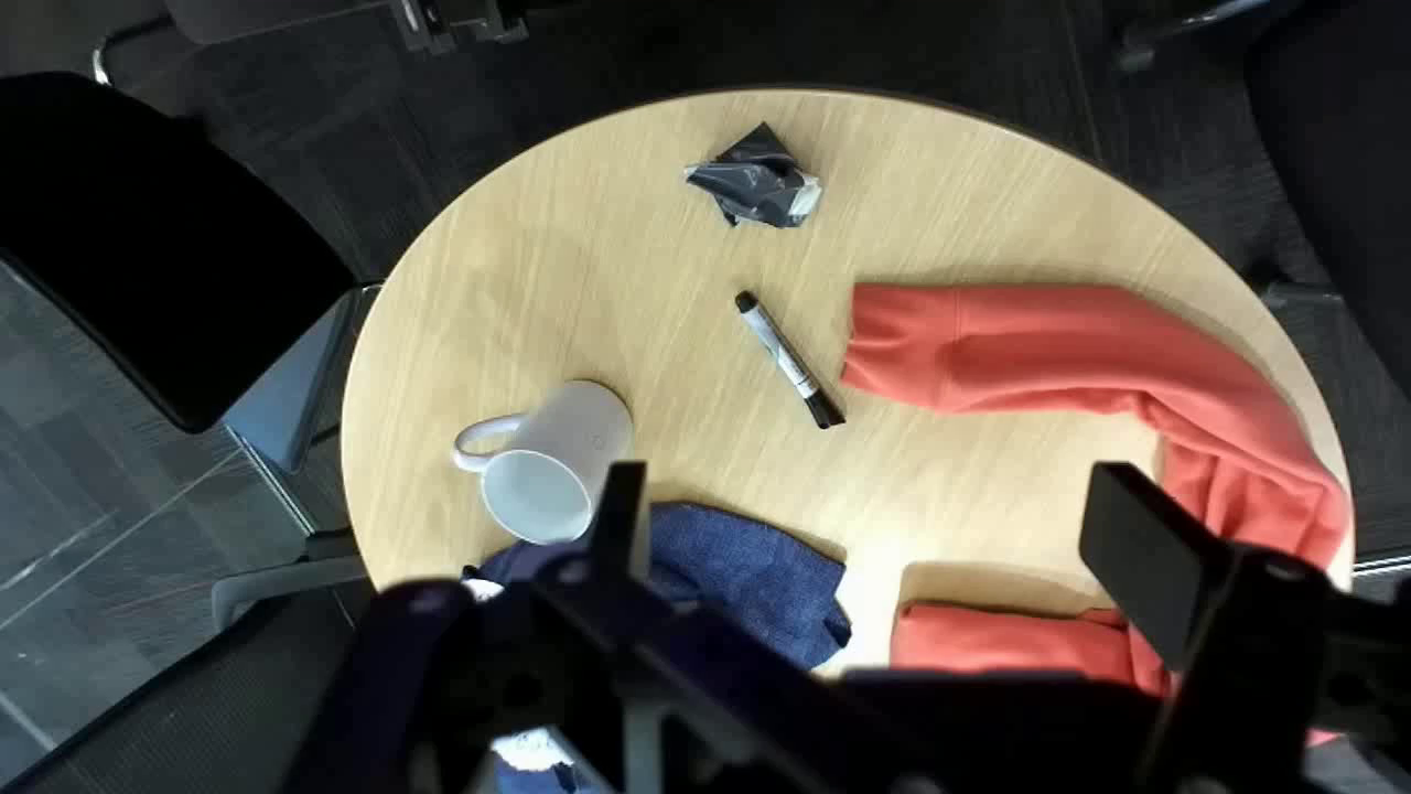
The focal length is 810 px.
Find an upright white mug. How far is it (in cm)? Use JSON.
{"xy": [583, 429], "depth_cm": 64.6}
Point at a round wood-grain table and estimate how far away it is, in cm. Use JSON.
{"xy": [595, 265], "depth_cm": 64.2}
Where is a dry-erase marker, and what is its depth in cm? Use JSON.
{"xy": [785, 355], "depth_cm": 63.7}
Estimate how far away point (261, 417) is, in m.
1.107
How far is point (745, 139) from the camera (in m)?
0.564
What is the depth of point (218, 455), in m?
1.904
